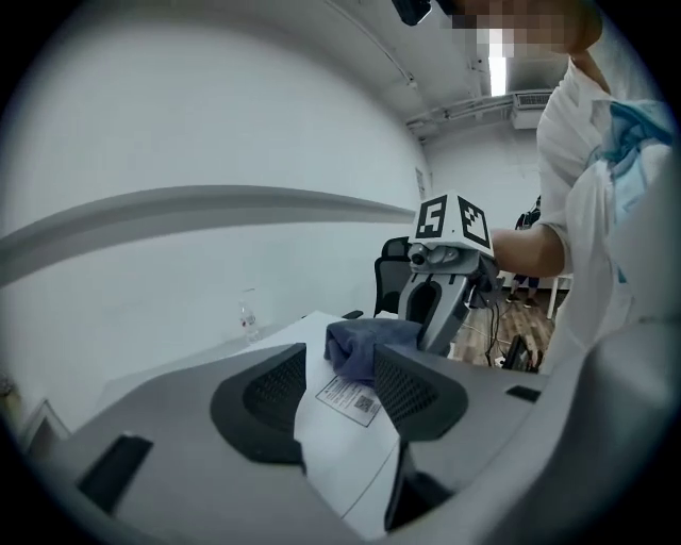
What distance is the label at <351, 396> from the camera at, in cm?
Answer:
14.1 cm
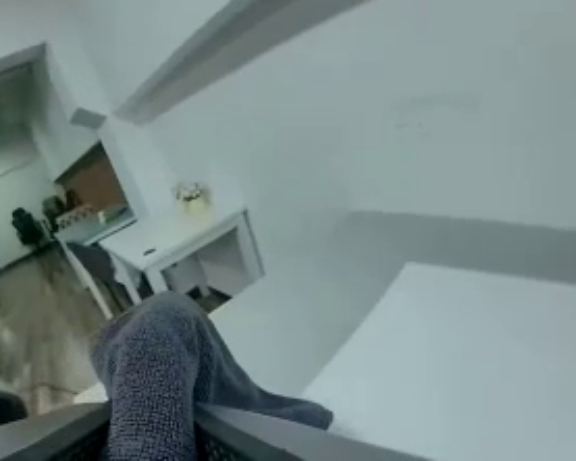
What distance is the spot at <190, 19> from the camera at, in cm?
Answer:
93.3 cm
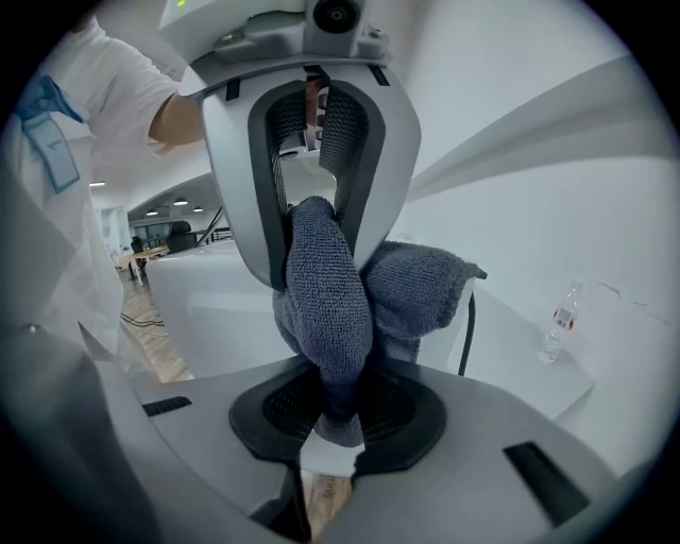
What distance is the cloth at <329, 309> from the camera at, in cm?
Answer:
6.2 cm
